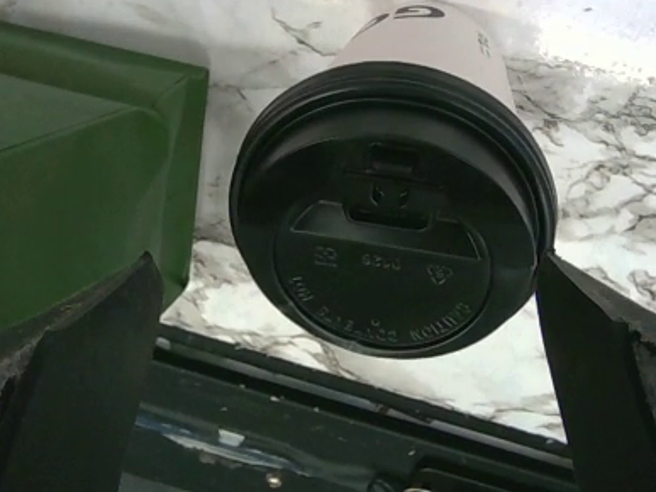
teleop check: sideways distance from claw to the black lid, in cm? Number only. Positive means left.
-1.1
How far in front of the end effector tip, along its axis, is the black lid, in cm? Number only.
2.1
